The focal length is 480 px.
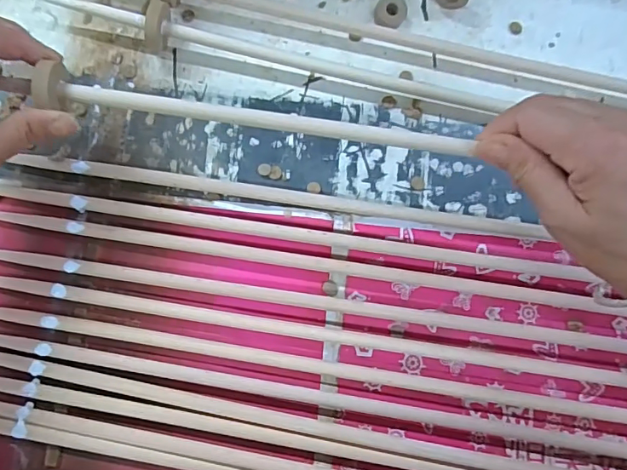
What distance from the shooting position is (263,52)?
0.38 m

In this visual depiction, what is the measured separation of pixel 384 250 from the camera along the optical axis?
14.27 inches

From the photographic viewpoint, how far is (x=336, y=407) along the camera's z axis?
341mm

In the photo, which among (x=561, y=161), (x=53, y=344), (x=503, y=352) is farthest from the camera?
(x=503, y=352)

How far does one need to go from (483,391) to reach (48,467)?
1.024 feet

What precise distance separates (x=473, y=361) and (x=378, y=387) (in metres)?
0.07

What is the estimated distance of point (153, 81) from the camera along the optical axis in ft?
1.20

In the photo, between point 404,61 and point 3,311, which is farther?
point 404,61

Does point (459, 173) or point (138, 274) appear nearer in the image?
point (138, 274)

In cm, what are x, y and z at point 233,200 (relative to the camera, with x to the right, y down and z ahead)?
(-6.1, -2.6, 35.8)

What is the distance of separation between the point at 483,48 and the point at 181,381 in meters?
0.34

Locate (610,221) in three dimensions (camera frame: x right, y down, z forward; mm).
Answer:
(146, -6, 250)

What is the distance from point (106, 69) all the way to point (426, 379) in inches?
13.25

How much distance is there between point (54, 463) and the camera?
31.2cm

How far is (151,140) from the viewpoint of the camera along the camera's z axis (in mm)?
359

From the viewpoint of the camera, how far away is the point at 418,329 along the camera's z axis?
357 millimetres

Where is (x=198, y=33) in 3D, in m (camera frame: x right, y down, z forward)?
(-0.089, -0.154, 0.363)

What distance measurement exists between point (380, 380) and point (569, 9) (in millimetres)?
332

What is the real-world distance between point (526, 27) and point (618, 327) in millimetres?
243

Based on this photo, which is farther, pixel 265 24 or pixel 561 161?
pixel 265 24

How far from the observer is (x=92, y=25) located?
1.204 feet

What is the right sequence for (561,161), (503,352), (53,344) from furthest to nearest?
(503,352) → (53,344) → (561,161)

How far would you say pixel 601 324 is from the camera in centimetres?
36.9
